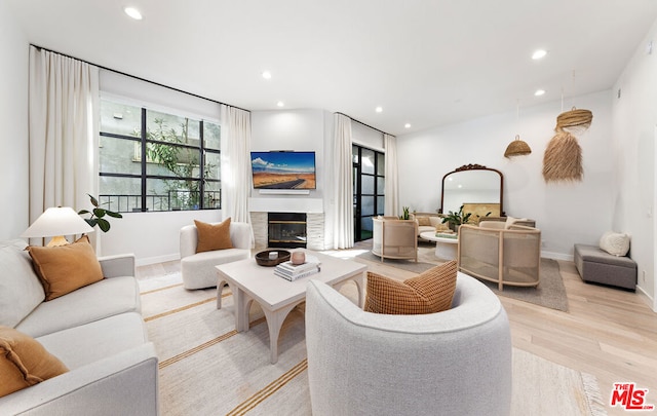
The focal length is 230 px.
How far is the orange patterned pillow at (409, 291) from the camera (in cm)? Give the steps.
Edge pixels: (365, 297), (456, 285)
Real size: about 36.8 cm
Size in the image = sqrt((456 - 365)^2 + (297 - 285)^2) = 92 px
Distance = focal length * real size / size in the image = 230 * 36.8 / 92 = 92.0 cm
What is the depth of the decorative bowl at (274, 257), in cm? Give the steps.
Edge pixels: (254, 258), (290, 255)
Real size: about 34.7 cm
Size in the image = sqrt((290 - 254)^2 + (258 - 255)^2) = 36 px
Distance = focal length * real size / size in the image = 230 * 34.7 / 36 = 221.7 cm
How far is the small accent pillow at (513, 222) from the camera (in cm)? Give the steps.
Edge pixels: (503, 228), (527, 218)
Real size: about 44.1 cm
Size in the image = sqrt((527 - 503)^2 + (228 - 218)^2) = 26 px
Distance = focal length * real size / size in the image = 230 * 44.1 / 26 = 390.1 cm
